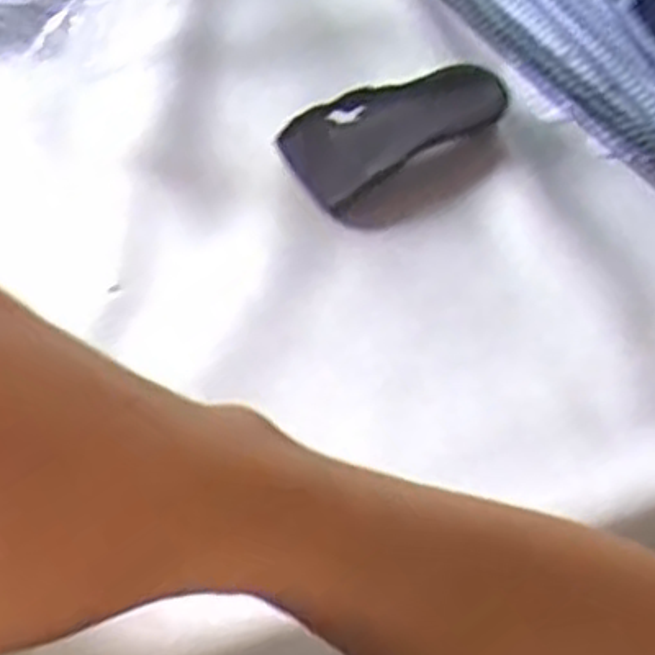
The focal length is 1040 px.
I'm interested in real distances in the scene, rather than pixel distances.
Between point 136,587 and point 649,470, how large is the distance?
33.1cm

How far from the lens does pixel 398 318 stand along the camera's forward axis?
19.65 inches

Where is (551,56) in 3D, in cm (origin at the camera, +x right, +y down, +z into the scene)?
(12.0, -14.7, 60.5)

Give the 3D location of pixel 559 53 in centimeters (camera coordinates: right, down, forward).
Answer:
(12.5, -14.8, 60.5)

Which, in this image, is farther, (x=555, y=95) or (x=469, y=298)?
(x=555, y=95)

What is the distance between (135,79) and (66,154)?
6.3cm

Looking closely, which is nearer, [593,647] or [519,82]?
[593,647]

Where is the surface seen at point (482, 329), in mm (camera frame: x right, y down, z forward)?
(71, 2, 501)

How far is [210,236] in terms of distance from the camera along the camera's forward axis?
51.9 centimetres

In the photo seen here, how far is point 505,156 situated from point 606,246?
76 millimetres

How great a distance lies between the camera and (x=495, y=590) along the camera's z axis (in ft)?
0.824

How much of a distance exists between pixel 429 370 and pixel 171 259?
0.139m

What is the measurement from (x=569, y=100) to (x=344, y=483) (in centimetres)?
41.3

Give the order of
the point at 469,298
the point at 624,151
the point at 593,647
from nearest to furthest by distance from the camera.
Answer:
1. the point at 593,647
2. the point at 469,298
3. the point at 624,151

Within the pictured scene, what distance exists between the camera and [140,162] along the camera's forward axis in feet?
1.779

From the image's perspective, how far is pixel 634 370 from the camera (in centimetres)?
48.9

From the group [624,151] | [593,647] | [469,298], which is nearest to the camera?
[593,647]

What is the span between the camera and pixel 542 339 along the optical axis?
0.498 meters

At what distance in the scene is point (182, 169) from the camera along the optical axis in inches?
21.41

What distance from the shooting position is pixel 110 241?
0.520m

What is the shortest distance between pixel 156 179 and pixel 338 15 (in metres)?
0.162

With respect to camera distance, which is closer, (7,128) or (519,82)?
(7,128)

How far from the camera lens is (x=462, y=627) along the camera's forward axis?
0.244 metres
